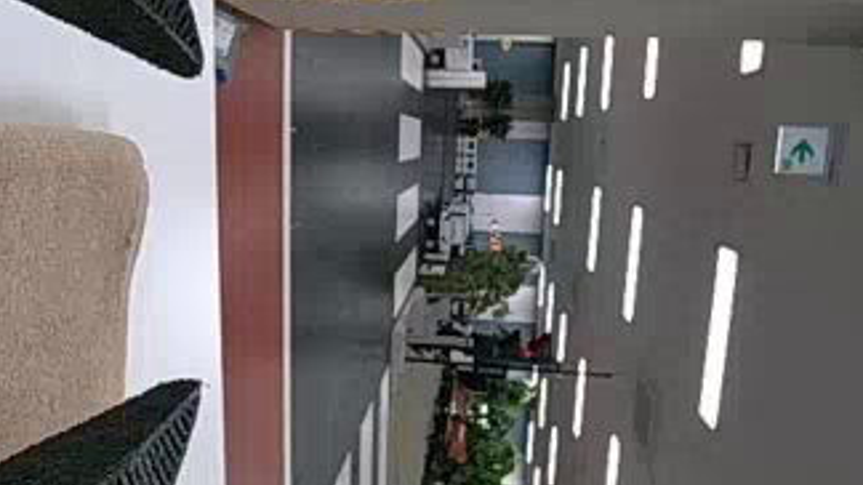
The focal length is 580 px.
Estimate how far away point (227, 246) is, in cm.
252.1
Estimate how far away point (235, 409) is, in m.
2.724
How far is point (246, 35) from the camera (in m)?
2.504
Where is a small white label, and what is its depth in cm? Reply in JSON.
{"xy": [805, 142], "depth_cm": 273.0}
